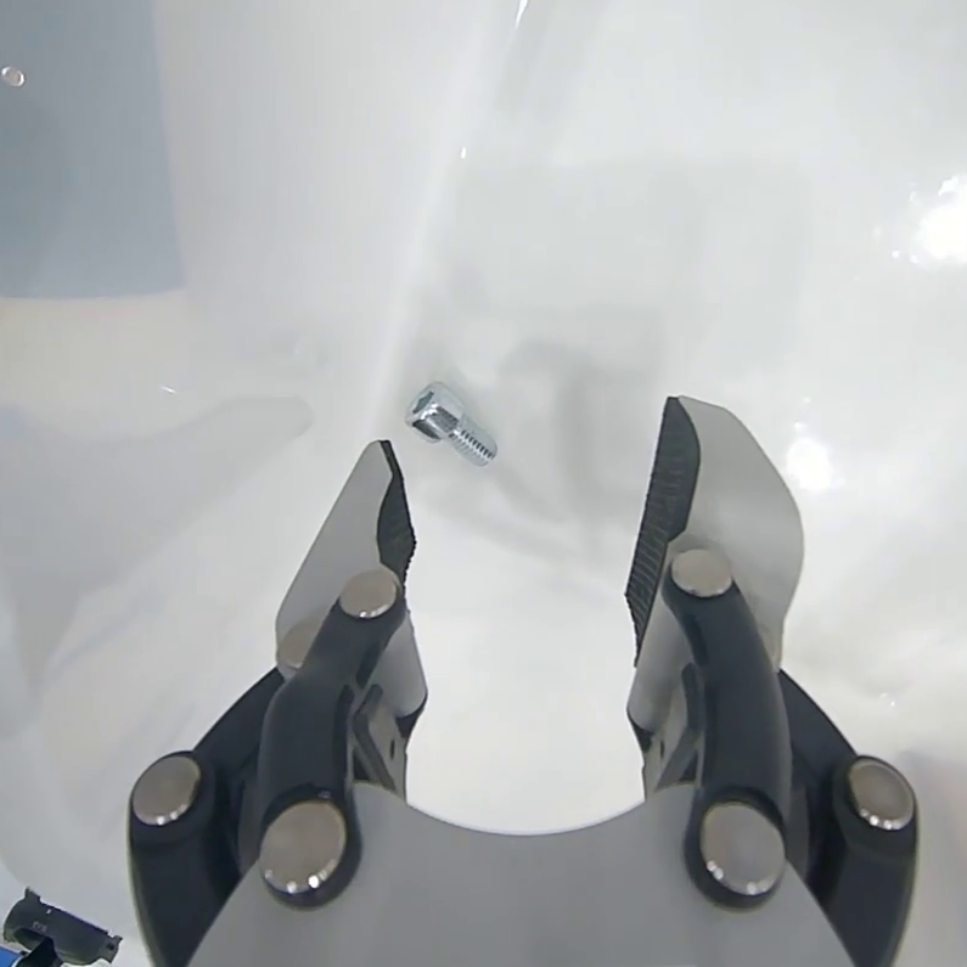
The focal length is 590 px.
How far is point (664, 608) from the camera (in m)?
0.082
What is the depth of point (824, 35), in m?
0.091
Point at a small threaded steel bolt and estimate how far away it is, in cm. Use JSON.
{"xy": [451, 428], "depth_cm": 14.2}
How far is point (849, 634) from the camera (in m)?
0.164
